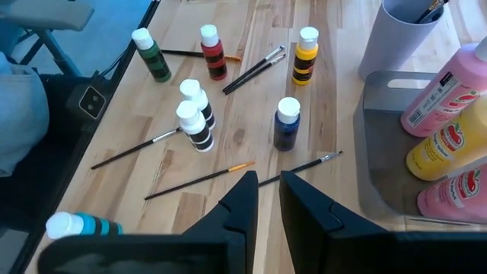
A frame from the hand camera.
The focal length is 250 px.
Since the small white-capped bottle @ (193,125) won't move, the yellow-labelled bottle @ (453,148) must go to the left in the image to meet it.
Gripper direction (vertical, image) to get away from the purple cup: down.
compared to the small white-capped bottle @ (193,125), the purple cup is more to the right in this shot.
